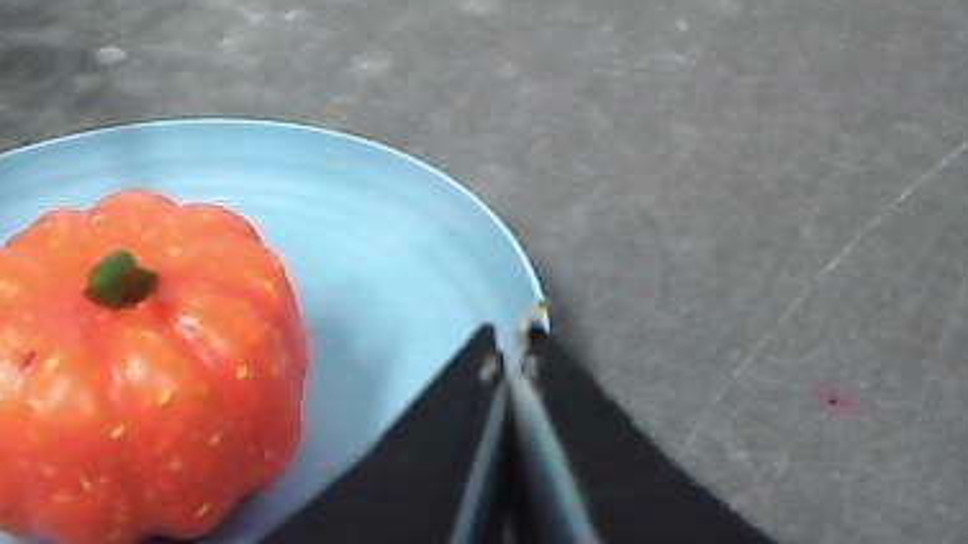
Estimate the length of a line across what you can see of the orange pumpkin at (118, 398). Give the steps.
Actual size ≈ 7.4 cm
Endpoints: (72, 211), (153, 535)
Size in the image = √((153 − 72)² + (535 − 211)²) = 334 px
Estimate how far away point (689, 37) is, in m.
0.456
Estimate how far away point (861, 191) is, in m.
0.368
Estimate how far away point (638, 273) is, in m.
0.336
